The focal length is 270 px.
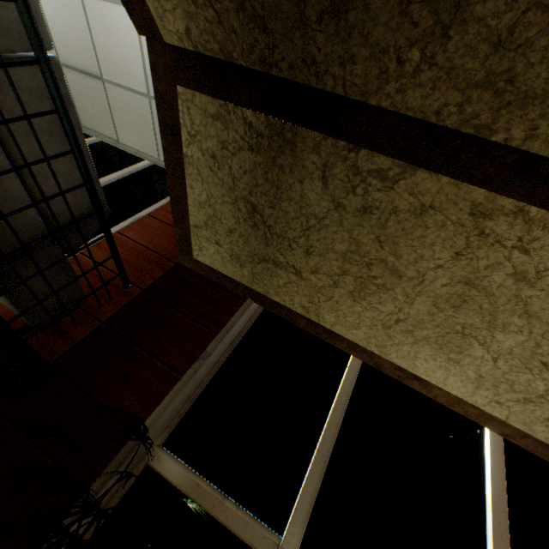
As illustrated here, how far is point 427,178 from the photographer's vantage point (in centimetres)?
152

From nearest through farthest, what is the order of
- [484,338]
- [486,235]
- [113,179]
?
1. [486,235]
2. [484,338]
3. [113,179]

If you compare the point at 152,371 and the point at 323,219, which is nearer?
the point at 323,219

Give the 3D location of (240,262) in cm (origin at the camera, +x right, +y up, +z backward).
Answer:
(-34, 12, -275)

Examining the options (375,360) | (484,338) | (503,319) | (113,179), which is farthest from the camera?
(113,179)

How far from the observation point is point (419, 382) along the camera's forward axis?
99.7 inches

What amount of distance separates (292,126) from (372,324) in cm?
169

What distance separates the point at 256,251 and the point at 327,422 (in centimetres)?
165

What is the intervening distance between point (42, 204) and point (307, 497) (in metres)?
2.89

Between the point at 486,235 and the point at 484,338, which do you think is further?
the point at 484,338

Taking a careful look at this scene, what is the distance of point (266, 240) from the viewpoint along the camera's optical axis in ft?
7.88

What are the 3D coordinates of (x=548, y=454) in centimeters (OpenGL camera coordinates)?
(229, -150, -230)

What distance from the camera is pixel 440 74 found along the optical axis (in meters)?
1.12

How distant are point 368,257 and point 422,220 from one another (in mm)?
449

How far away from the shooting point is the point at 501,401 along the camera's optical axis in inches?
86.9

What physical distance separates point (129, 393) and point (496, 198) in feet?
9.29

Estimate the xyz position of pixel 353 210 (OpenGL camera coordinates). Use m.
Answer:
(0.53, 0.43, -1.84)

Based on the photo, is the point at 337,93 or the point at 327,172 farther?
the point at 327,172

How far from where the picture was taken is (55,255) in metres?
2.19

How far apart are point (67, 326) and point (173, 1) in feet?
8.64

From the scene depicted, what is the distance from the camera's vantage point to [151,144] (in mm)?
4797

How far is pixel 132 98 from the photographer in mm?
4391

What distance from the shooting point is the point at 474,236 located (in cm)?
158
